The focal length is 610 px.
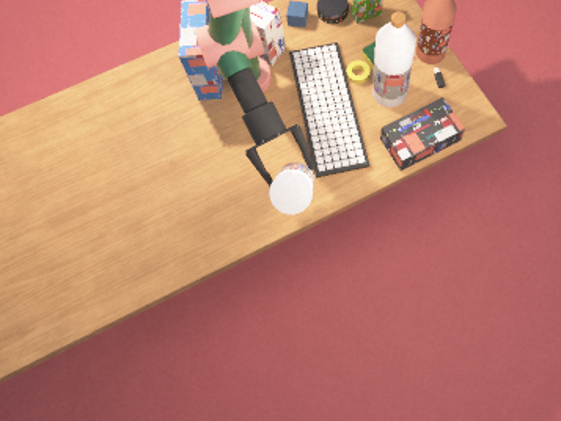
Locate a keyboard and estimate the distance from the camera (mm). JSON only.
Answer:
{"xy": [329, 110], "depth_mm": 1491}

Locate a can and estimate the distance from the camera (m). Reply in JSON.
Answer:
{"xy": [332, 8], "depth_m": 1.562}

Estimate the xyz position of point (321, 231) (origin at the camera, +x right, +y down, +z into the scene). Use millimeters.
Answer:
(138, 63, 2059)

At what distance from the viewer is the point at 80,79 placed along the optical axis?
2.347m

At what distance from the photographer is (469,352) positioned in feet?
6.207

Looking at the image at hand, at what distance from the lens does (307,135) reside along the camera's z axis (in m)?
1.477

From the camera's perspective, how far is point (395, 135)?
1394 millimetres

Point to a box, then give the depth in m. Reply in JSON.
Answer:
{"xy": [421, 134], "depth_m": 1.388}

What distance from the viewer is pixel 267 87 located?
153.7 cm

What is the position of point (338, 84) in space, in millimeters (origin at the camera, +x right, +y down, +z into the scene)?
(147, -320, 1509)

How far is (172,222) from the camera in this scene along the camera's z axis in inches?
57.33

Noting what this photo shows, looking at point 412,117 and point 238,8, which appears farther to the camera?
point 412,117

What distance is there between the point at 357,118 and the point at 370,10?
0.310 m

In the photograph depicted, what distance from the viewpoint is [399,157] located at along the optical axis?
4.542ft

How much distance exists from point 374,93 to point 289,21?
313 millimetres

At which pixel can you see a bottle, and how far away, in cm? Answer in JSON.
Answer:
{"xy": [393, 62], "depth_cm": 129.5}

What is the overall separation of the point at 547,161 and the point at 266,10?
118.1 cm

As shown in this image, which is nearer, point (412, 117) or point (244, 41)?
point (244, 41)

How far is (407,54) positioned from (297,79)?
342 mm

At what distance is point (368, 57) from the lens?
4.946ft
